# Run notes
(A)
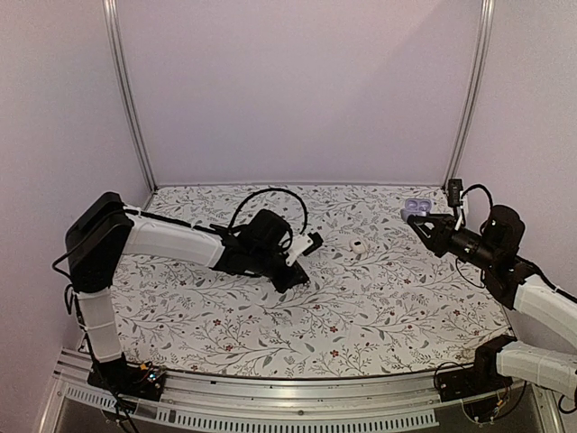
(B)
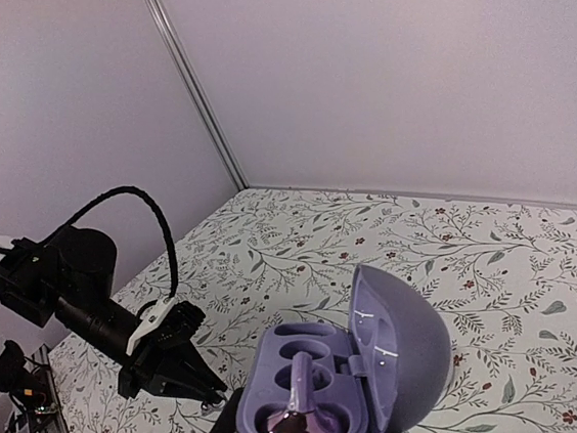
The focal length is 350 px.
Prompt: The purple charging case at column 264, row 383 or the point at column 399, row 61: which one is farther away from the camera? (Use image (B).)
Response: Probably the point at column 399, row 61.

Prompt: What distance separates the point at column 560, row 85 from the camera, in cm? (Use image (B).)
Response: Somewhere near 35.1 cm.

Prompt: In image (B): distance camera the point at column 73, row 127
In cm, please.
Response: It's about 72.5 cm away.

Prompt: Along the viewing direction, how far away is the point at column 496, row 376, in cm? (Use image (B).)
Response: 27.8 cm, roughly.

